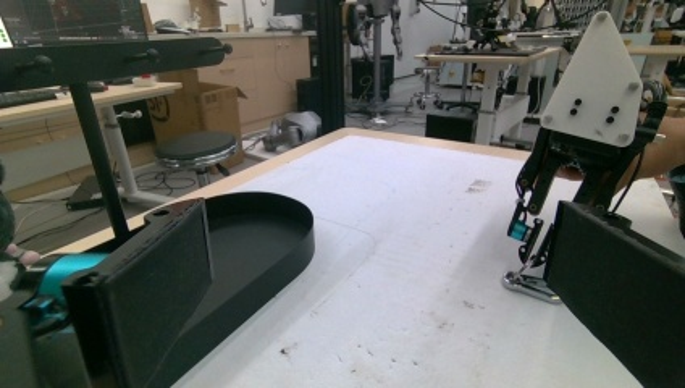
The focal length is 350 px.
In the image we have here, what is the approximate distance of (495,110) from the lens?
2020 millimetres

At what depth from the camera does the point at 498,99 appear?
2.283 m

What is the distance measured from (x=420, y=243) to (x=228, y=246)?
0.646 ft

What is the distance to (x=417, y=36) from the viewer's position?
4.525 metres

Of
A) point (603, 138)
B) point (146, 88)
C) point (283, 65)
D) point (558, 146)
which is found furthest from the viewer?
point (283, 65)

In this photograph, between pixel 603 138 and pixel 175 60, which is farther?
pixel 175 60

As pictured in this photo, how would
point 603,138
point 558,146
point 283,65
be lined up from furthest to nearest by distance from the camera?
1. point 283,65
2. point 558,146
3. point 603,138

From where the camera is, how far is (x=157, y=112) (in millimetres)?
2305

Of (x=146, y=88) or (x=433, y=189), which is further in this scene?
(x=146, y=88)

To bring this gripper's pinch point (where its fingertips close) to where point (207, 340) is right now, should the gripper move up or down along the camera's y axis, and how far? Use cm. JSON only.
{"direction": "down", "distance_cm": 9.2}

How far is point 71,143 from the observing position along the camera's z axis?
1.598 m

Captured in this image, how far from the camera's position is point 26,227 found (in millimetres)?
1711

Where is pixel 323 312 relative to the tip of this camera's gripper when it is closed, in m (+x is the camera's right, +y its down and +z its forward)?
(-0.025, 0.086, 0.161)

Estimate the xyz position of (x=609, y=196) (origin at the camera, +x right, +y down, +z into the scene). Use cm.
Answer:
(20.8, 0.2, 27.0)

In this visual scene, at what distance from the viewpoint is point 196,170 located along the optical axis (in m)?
1.397

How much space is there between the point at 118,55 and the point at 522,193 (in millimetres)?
344

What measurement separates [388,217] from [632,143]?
0.230 meters

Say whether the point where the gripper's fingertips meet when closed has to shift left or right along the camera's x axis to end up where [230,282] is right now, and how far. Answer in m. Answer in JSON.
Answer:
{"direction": "left", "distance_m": 0.109}

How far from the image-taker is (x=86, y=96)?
10.11 inches

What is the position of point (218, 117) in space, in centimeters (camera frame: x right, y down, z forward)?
(-77.3, -47.8, 217.9)

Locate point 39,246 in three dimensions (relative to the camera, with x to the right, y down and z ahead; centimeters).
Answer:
(-135.3, 23.5, 155.0)

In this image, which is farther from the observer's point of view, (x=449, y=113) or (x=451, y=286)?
(x=449, y=113)

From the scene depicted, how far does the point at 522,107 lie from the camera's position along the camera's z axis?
2442 mm

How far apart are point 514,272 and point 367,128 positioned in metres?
2.964

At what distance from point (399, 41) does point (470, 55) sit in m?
1.867

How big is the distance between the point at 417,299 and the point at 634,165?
0.200 m

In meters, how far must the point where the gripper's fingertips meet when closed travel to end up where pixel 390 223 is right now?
0.286
